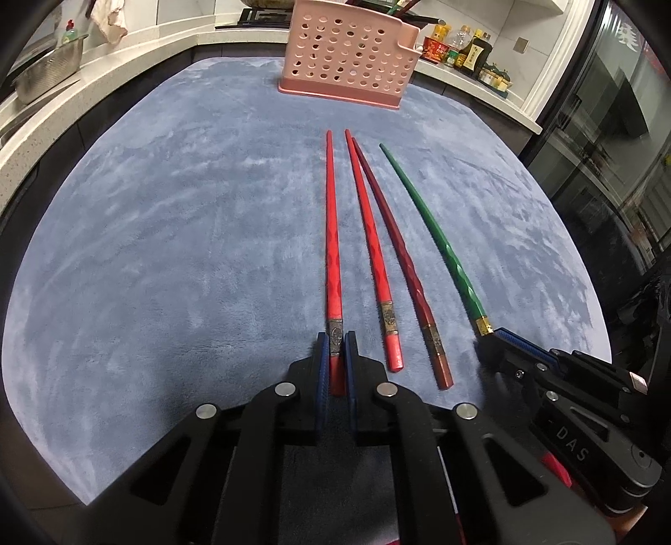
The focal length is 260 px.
I want to know how far the blue-grey mat located at x=167, y=251 is from the camera.
A) 0.07 m
B) 0.14 m
C) 0.10 m
B
Estimate the camera's range to the pink perforated utensil holder located at x=347, y=55.
A) 0.25 m
B) 0.16 m
A
How far do you reckon the blue-grey mat located at x=167, y=251 is from point x=536, y=289?
A) 0.08 m
B) 0.20 m
C) 0.13 m
D) 0.31 m
D
Find the depth of point x=252, y=325.
A) 0.09 m
B) 0.13 m
B
